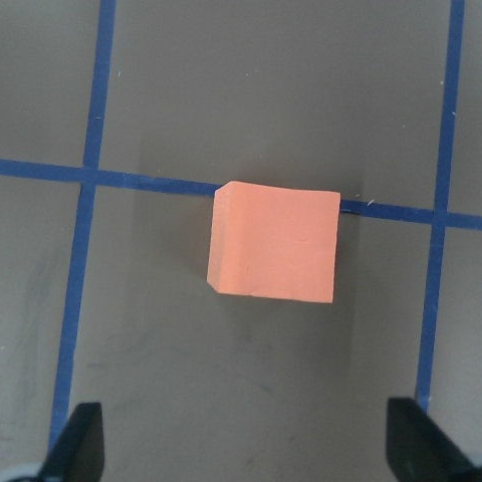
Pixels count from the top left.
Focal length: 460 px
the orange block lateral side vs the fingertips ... right
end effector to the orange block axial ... 3 in
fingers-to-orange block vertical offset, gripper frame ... up: 2 in
